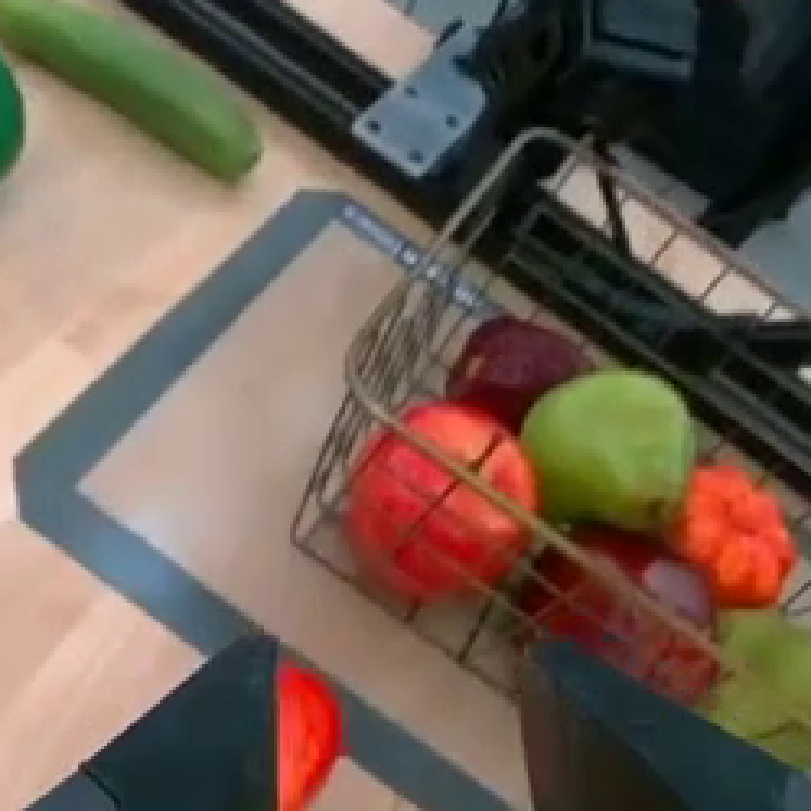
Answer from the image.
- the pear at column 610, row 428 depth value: 43 centimetres
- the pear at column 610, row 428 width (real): 7 centimetres
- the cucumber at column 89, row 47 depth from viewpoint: 54 centimetres
